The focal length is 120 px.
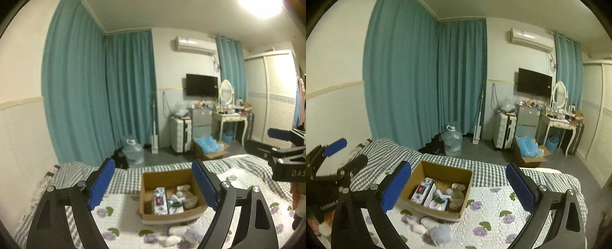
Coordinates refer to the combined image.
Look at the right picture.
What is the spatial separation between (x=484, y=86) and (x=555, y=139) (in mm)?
1690

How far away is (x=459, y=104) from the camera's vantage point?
218.1 centimetres

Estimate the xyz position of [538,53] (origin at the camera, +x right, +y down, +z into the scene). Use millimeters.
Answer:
(1464, -1395, 1464)

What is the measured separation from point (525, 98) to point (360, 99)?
2.278 meters

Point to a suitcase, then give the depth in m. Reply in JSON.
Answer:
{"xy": [505, 132], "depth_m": 1.720}

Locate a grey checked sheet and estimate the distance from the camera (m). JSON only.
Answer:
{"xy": [488, 172], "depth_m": 0.531}

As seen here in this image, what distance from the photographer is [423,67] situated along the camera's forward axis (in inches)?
59.45

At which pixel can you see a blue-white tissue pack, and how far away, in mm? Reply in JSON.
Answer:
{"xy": [422, 190], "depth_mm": 353}

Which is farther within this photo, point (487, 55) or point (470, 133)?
point (470, 133)

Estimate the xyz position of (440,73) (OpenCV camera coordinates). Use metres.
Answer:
(-0.333, -1.024, 1.993)

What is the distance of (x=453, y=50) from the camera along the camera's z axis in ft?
6.097

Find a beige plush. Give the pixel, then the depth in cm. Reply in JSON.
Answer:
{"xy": [458, 194], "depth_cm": 40.3}

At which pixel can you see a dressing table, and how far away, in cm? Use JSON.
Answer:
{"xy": [558, 122], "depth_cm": 143.5}

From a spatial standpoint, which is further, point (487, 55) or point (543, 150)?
point (487, 55)

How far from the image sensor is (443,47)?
183.6cm

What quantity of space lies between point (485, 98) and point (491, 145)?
2.824 feet

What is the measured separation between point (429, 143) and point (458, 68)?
1.451 metres

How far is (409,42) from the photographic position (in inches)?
41.88

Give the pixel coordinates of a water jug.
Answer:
(452, 139)

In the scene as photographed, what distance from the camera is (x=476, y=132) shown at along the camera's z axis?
2.111 meters

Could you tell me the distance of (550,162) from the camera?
1.422 metres

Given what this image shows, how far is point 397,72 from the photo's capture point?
1024 millimetres

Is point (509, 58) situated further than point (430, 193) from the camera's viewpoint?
Yes
